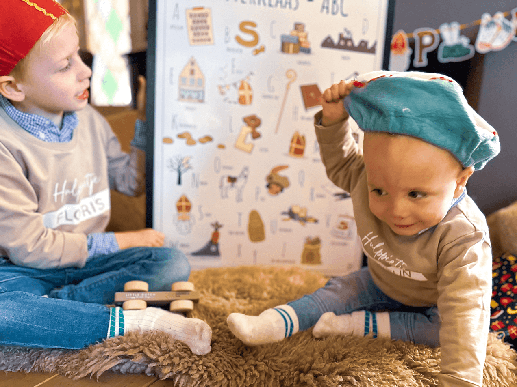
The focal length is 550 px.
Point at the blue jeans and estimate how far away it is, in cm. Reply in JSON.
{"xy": [370, 301], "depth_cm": 98.5}
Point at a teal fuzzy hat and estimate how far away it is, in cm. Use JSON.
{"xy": [422, 113], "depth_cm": 75.4}
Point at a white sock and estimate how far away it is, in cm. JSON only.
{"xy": [162, 324], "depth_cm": 90.2}
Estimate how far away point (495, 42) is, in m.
1.132
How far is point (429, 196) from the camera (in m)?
0.787
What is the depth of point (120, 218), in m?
1.346
